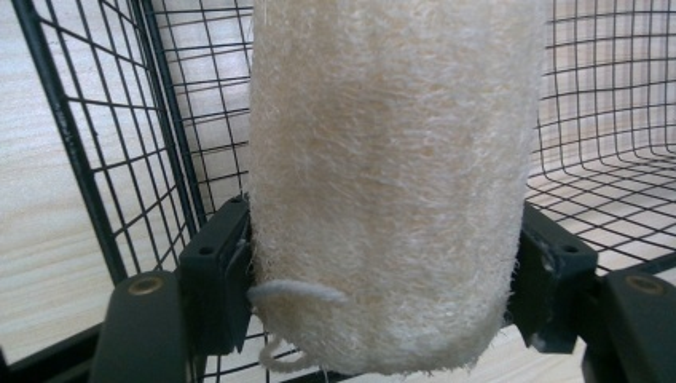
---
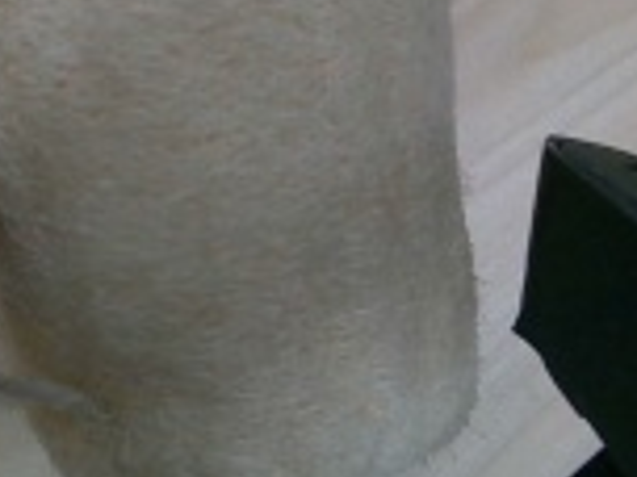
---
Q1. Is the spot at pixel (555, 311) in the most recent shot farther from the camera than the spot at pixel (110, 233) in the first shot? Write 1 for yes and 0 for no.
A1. 1

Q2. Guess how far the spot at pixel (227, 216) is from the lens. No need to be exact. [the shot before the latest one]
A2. 3 in

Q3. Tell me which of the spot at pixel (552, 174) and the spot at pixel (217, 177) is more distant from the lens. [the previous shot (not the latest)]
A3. the spot at pixel (552, 174)

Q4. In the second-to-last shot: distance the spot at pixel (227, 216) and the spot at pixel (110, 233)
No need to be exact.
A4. 1 in

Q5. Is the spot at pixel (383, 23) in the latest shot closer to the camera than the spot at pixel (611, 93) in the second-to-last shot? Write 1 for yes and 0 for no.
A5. 1

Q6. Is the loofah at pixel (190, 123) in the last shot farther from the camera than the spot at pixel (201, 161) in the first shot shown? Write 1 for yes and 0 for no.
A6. 0

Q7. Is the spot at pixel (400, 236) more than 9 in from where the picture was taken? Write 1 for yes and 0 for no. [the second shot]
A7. 0

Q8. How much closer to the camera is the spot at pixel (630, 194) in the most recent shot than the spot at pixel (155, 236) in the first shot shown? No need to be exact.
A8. 2 in

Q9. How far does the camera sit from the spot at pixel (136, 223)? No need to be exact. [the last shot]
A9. 3 in

